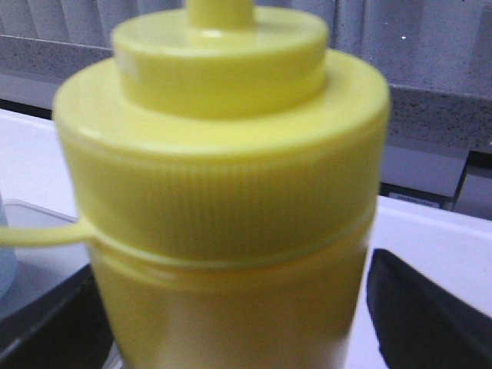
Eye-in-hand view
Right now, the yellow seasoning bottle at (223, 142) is 71 mm from the gripper tips.
